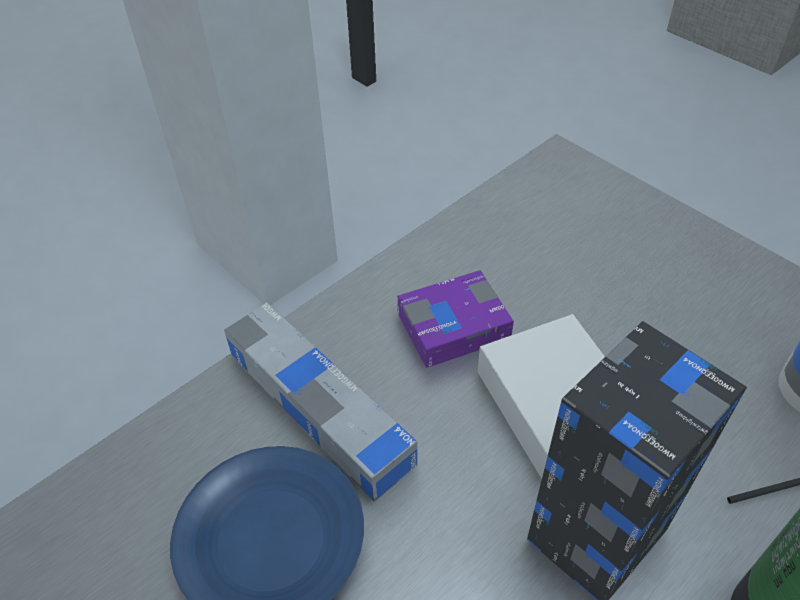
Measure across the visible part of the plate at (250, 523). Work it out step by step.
Real span ≈ 14.0 cm
Opposite edges: (174, 523), (363, 523)
Span in pixels = 363 − 174 = 189 px
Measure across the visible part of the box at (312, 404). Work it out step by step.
Real span ≈ 5.5 cm
Opposite edges: (296, 421), (343, 374)
Span in pixels = √((343 − 296)² + (421 − 374)²) = 66 px
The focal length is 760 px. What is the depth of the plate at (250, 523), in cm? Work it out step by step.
Depth = focal length × real span / span in pixels = 760 × 14.0 / 189 = 56.3 cm
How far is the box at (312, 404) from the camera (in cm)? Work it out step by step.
Depth = focal length × real span / span in pixels = 760 × 5.5 / 66 = 63.3 cm
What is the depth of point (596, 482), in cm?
45.1
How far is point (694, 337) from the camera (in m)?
0.692
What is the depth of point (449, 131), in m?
2.438
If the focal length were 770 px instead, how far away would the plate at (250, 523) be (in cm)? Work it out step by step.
Depth = focal length × real span / span in pixels = 770 × 14.0 / 189 = 57.0 cm
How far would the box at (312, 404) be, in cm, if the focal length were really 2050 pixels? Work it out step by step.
Depth = focal length × real span / span in pixels = 2050 × 5.5 / 66 = 170.8 cm
